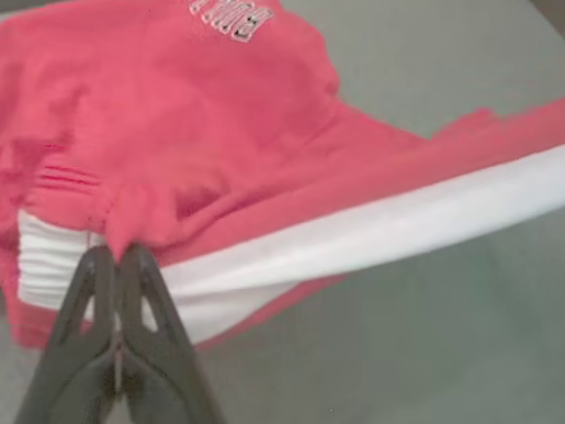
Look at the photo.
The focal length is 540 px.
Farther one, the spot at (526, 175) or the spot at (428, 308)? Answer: The spot at (428, 308).
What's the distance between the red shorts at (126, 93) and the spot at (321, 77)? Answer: Approximately 4.3 inches.
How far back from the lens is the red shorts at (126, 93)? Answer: Approximately 10.9 inches.
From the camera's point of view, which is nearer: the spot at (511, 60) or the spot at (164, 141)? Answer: The spot at (164, 141).
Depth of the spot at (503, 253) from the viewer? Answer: Approximately 15.7 inches.
